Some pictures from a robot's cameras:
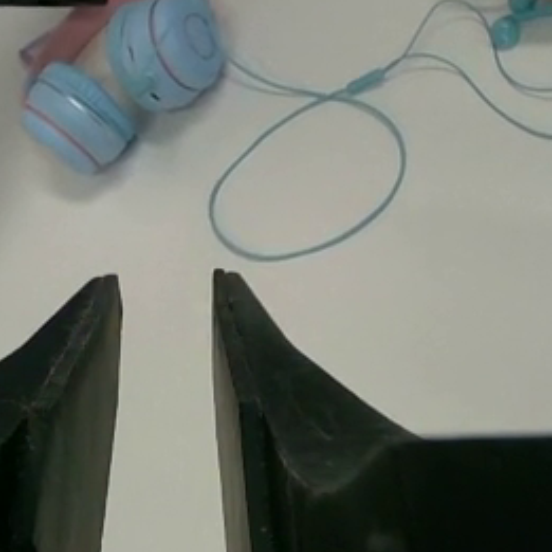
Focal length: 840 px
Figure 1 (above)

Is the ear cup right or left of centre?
Left.

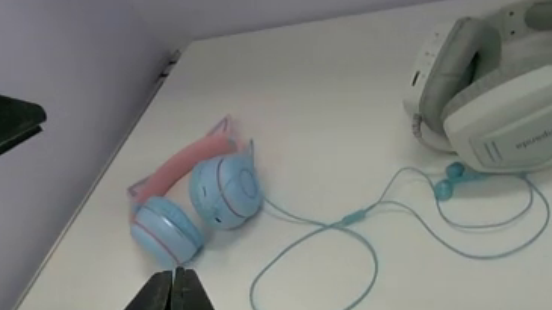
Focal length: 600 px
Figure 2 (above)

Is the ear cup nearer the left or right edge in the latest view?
Left.

